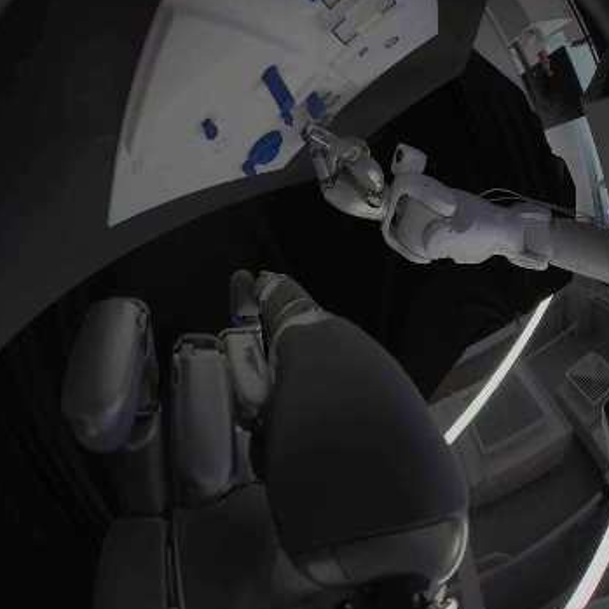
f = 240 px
In the actual world, point (133, 213) is how far from point (295, 123)? Give it in millimeters. Leave out the unit. Answer: 265
In the actual world, point (410, 323) is how far from point (231, 149)? Give it in millimeters. Leave out the unit. Answer: 1022
In the actual world, point (191, 98) is how far from point (435, 103)? Give it in millimeters. Leave out the unit. Answer: 1313
What distance is point (231, 149) from the camera at? Give it in millimeters. Leave out the unit. Answer: 294
Let me know the depth of point (466, 459). Give it in millimeters. Leave out the unit. Answer: 1661
Is point (410, 323) nearer to the camera than point (295, 123), or the other way round? Answer: point (295, 123)
Is point (191, 98) or point (133, 213) the nearer one? Answer: point (191, 98)
